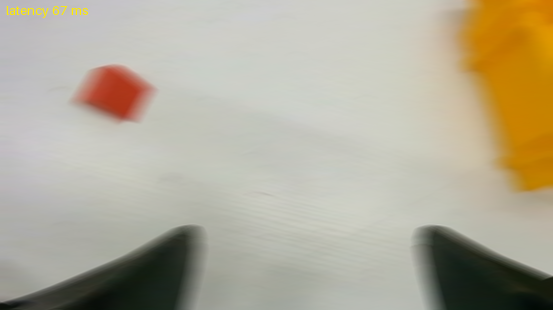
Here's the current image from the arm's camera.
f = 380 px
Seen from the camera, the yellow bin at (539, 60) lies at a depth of 242 millimeters.
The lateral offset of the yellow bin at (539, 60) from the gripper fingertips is 146 millimeters to the right.
